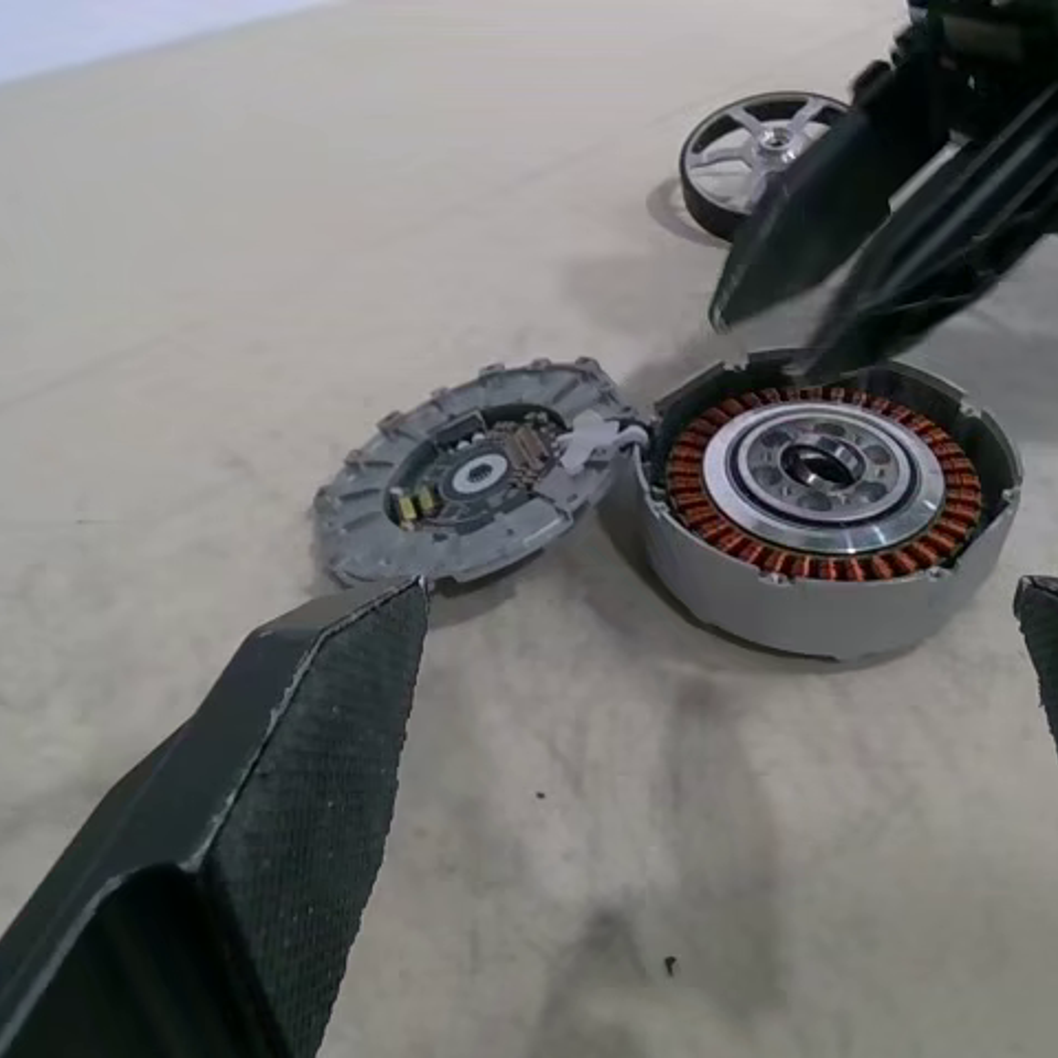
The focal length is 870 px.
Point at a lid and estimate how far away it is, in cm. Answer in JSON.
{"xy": [470, 470], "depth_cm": 23.3}
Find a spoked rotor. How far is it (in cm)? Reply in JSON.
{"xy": [754, 159], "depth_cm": 32.7}
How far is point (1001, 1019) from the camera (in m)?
0.14
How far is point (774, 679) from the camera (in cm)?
19.5
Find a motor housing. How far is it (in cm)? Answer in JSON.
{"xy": [834, 501], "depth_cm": 19.8}
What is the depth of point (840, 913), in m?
0.16
